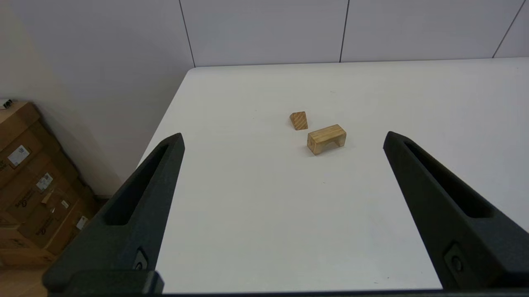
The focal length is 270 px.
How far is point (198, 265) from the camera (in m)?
0.323
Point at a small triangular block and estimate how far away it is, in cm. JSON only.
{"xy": [299, 121], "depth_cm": 51.2}
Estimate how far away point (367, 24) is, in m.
0.659
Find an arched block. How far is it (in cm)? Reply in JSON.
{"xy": [326, 138], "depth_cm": 44.6}
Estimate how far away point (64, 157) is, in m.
1.075
